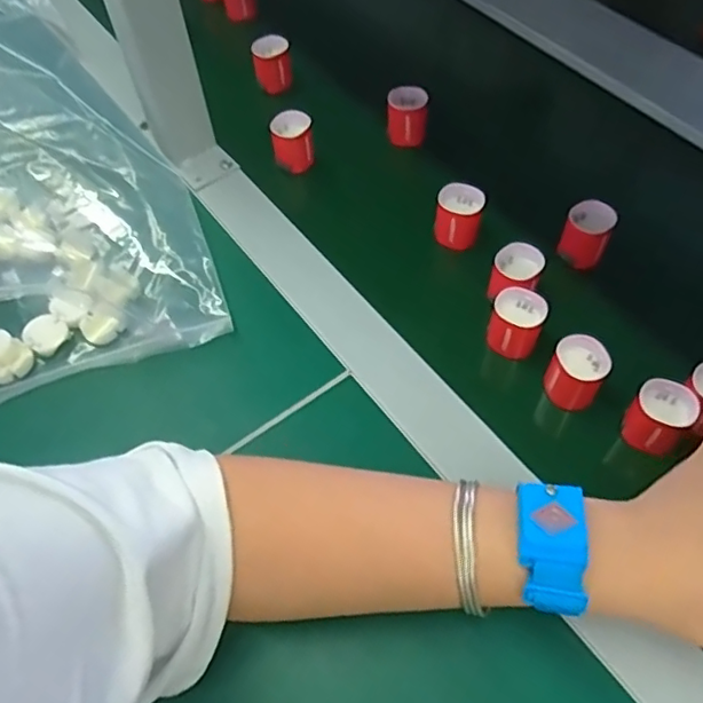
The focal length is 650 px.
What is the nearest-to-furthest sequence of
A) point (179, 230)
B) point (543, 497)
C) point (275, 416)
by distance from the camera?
point (543, 497) → point (275, 416) → point (179, 230)

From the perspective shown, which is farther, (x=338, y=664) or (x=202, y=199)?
(x=202, y=199)

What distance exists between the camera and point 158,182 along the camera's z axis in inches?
19.05

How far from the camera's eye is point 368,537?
0.29 m

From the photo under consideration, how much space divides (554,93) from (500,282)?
0.87m

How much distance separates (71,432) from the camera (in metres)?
0.38

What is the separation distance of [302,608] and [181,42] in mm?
361

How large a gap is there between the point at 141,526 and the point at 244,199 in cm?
30.2

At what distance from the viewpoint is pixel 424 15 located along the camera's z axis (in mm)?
1116

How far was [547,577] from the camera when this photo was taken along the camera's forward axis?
0.26 m

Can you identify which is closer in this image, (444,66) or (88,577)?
(88,577)

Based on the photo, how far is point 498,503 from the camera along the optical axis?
0.948ft

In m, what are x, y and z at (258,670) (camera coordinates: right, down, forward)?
(-0.042, 0.143, 0.292)

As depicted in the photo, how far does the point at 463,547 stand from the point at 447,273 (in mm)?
252

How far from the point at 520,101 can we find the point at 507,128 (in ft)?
0.16

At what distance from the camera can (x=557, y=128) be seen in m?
1.16

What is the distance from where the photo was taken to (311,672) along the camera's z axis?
29.7cm

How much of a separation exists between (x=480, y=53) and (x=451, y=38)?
57 millimetres

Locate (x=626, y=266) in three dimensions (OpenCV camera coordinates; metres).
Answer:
(0.491, -0.152, 1.162)

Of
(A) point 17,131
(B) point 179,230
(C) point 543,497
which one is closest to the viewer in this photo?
(C) point 543,497

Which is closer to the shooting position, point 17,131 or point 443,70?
point 17,131

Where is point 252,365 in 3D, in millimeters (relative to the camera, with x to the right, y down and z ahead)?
(-60, 9, 395)

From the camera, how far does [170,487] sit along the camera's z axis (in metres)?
0.27
